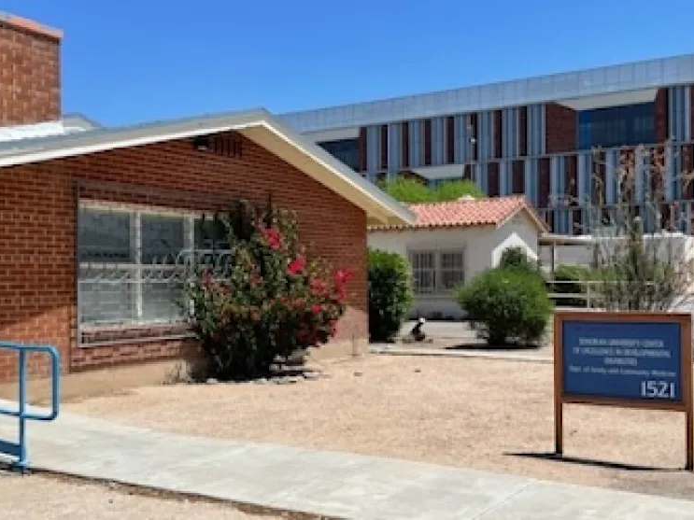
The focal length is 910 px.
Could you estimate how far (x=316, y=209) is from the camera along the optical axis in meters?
15.5

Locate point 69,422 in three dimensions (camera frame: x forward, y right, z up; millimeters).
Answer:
(8952, -2684, -1574)

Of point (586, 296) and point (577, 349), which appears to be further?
point (586, 296)

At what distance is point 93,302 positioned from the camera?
36.8 ft

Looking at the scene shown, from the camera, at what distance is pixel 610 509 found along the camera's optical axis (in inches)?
230

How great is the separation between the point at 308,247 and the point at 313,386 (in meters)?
3.31

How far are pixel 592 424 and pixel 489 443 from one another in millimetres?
1607

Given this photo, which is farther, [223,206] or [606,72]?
[606,72]

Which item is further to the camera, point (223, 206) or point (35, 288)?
point (223, 206)

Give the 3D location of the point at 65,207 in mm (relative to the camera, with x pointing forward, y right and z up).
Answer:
(10818, -3286, 612)

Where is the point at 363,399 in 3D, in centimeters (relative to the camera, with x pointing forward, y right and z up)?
(1099, 20, -167)

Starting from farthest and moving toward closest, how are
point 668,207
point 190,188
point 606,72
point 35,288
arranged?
1. point 606,72
2. point 668,207
3. point 190,188
4. point 35,288

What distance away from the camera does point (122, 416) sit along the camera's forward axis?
9494 mm

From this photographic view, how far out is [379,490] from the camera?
6340mm

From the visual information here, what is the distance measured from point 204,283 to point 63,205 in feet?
8.02

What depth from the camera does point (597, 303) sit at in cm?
1394

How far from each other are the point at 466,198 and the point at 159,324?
78.0ft

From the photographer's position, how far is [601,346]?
7601 millimetres

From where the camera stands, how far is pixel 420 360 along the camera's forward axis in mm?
15956

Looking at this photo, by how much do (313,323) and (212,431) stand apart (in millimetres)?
4532

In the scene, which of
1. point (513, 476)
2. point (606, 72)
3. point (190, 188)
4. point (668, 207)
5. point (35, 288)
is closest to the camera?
point (513, 476)

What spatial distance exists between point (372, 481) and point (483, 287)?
13004mm

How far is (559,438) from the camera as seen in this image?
7.69 m
